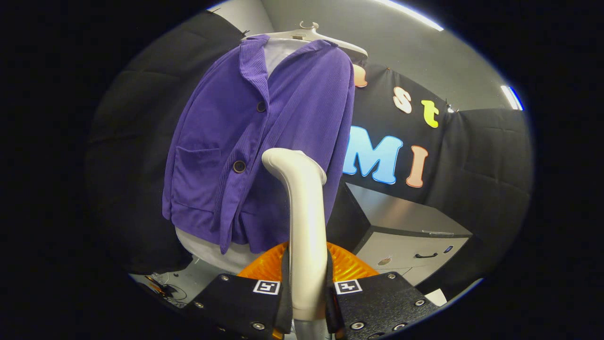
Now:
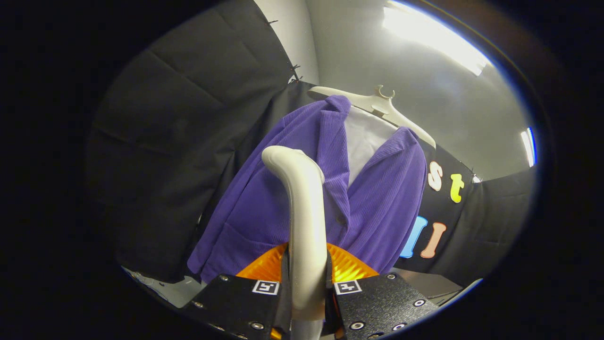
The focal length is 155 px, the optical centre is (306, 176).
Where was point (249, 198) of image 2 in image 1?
[192, 118]
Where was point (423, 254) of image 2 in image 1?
[408, 181]
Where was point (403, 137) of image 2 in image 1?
[315, 43]
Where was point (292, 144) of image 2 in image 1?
[219, 72]
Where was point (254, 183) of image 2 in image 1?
[195, 106]
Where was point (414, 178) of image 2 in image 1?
[334, 70]
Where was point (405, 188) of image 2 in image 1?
[324, 78]
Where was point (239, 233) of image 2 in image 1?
[189, 148]
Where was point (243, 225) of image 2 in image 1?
[190, 141]
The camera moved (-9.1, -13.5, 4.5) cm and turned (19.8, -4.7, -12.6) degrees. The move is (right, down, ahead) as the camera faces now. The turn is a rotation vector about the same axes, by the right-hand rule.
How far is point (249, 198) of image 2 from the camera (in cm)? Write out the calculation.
Match in image 1: (192, 118)
Lens distortion: too large to triangulate
Depth by eye ≈ 24.7 cm
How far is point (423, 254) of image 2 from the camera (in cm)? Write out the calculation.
Match in image 1: (408, 181)
Lens distortion: too large to triangulate
Depth by eye ≈ 62.6 cm
